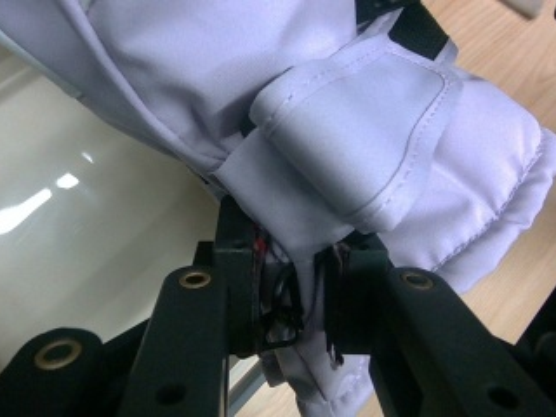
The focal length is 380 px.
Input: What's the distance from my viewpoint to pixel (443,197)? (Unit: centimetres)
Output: 11.2
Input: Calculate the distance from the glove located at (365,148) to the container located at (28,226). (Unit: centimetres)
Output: 24.1
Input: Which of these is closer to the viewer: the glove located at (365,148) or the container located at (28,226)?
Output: glove
